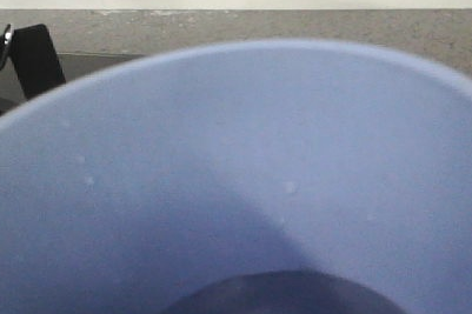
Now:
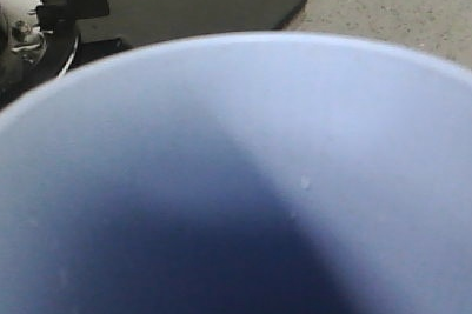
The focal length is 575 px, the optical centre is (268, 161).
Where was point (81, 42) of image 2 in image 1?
hidden
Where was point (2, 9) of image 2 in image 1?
out of view
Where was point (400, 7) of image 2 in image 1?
hidden
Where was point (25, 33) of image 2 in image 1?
out of view
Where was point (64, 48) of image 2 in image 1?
hidden
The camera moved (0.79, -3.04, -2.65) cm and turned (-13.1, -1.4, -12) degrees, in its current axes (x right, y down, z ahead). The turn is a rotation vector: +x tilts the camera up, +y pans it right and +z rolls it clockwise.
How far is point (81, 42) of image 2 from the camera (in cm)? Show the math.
In image 1: hidden, so can't triangulate
Estimated depth ≈ 30.9 cm
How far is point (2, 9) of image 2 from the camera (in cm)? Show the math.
In image 1: out of view, so can't triangulate
Estimated depth ≈ 30.6 cm
